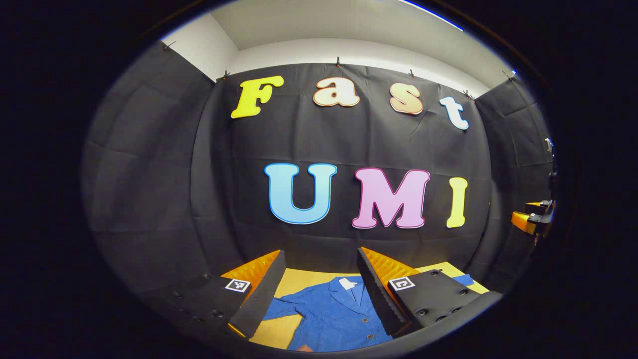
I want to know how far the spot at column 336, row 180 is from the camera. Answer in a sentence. The spot at column 336, row 180 sits 706 mm from the camera.
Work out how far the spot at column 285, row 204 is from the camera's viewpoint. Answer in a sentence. In this image, the depth of the spot at column 285, row 204 is roughly 726 mm.
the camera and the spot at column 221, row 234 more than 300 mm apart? yes
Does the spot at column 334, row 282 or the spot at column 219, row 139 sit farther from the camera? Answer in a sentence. Out of the spot at column 334, row 282 and the spot at column 219, row 139, the one further from the camera is the spot at column 219, row 139.
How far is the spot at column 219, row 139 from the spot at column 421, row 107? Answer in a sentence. The vector from the spot at column 219, row 139 to the spot at column 421, row 107 has a length of 1121 mm.
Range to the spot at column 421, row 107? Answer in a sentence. The spot at column 421, row 107 appears at a camera distance of 608 mm.
